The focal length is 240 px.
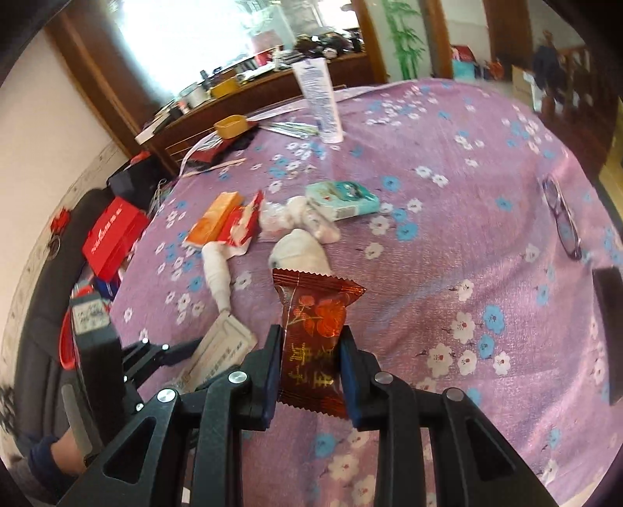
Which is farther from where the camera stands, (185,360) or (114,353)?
(185,360)

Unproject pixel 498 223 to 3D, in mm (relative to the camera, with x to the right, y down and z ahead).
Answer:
(215, -52, 201)

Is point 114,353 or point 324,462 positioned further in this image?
point 324,462

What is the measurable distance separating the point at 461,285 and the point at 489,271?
3.5 cm

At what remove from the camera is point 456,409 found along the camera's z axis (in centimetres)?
5.7

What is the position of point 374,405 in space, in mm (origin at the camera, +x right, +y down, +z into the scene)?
(22, 45, 69)

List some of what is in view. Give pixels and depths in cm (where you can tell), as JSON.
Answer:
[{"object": "teal tissue pack", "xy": [343, 197], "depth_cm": 25.3}, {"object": "tall clear tube", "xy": [319, 101]}, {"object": "dark red snack wrapper", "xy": [315, 335], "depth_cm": 10.6}, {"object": "wooden sideboard", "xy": [249, 101], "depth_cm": 72.9}, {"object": "box", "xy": [221, 346], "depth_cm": 22.4}]

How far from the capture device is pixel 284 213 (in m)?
0.26

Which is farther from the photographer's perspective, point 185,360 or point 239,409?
point 185,360

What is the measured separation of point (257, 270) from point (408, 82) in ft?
2.10

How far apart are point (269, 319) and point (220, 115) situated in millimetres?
942

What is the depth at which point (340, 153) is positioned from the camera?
0.35 m

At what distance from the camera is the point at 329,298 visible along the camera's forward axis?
11.7 cm

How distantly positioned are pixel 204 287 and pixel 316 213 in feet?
0.56

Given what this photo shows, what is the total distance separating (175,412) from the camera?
0.192ft

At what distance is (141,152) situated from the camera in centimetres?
101.4

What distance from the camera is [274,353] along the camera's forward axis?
9.6 cm

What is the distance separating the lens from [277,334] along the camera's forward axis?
109 mm
